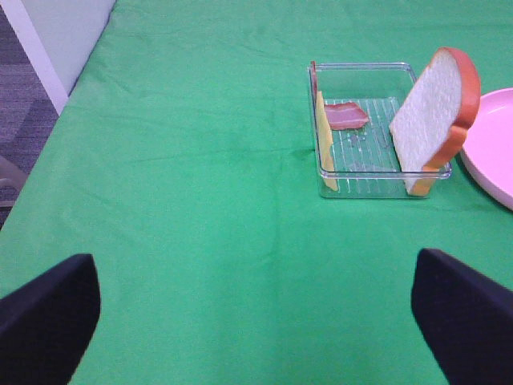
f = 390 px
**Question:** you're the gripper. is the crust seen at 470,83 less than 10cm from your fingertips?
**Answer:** No.

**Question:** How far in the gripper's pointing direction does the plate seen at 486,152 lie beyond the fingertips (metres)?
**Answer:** 0.342

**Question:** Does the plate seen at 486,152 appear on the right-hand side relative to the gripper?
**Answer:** Yes.

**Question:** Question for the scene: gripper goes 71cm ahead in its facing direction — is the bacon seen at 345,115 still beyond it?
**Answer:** No.

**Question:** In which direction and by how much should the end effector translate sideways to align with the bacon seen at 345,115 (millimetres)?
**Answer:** 124 to the right

